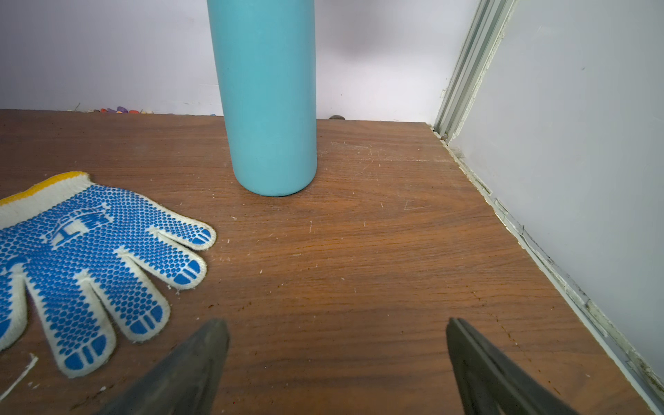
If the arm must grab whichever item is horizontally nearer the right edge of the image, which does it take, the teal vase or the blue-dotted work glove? The teal vase.
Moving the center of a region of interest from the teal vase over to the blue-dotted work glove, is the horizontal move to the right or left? Left.
